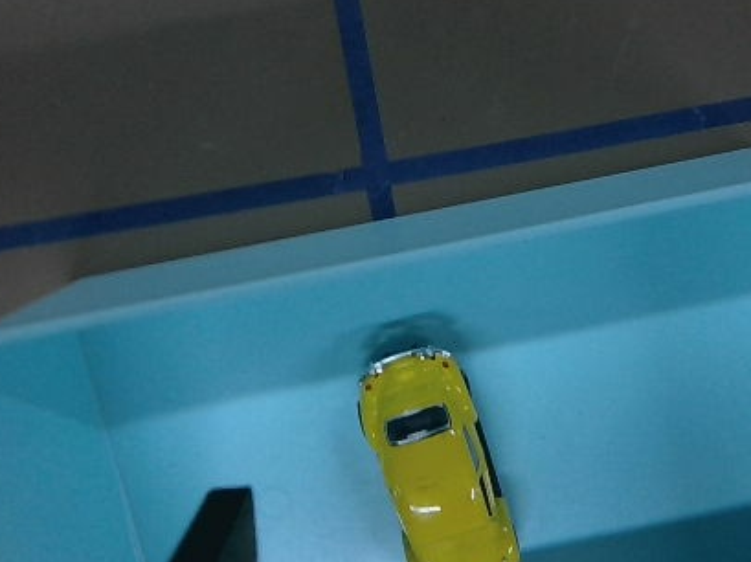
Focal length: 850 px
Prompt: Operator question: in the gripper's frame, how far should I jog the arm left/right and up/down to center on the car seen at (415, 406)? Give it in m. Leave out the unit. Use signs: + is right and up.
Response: (-0.025, -0.044)

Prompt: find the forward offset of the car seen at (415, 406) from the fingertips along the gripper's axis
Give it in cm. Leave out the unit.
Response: 18.0

